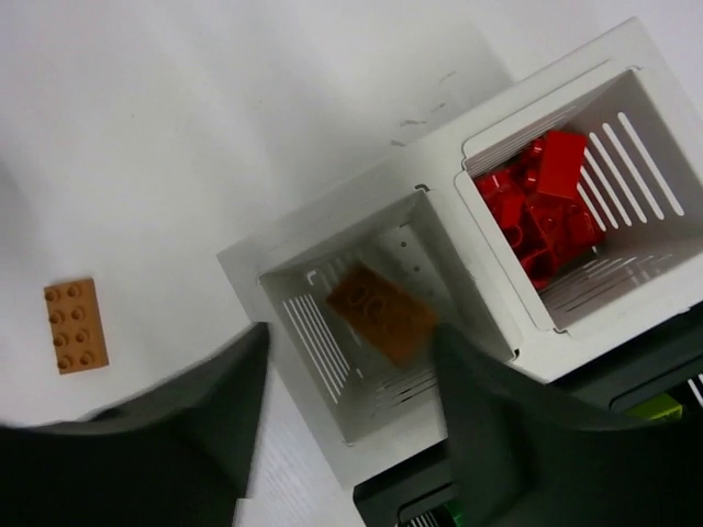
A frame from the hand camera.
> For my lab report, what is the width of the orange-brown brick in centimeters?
Width-wise, the orange-brown brick comes in at 3.9 cm.
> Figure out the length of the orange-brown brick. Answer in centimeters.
Measured end to end, the orange-brown brick is approximately 6.7 cm.
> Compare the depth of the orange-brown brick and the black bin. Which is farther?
Given the orange-brown brick and the black bin, the farther one from the lens is the orange-brown brick.
